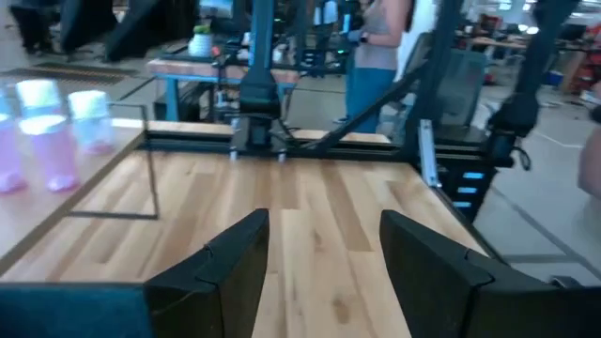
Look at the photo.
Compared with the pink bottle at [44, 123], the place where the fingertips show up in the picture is lower.
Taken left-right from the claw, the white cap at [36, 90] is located 29.7 cm left.
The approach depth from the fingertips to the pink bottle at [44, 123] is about 13.7 cm.
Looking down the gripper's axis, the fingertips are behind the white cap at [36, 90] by 23.6 cm.
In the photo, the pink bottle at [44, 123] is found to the left of the gripper.
